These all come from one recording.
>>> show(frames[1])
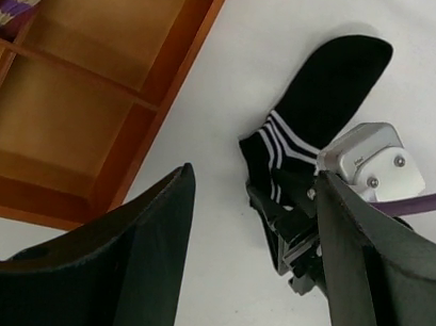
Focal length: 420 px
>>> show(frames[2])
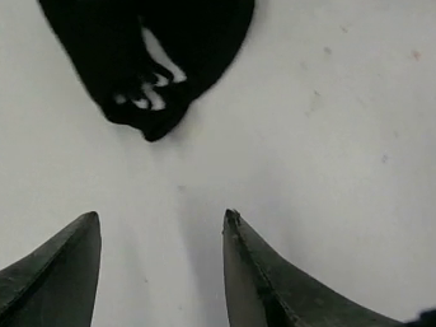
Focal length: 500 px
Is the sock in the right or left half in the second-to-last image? right
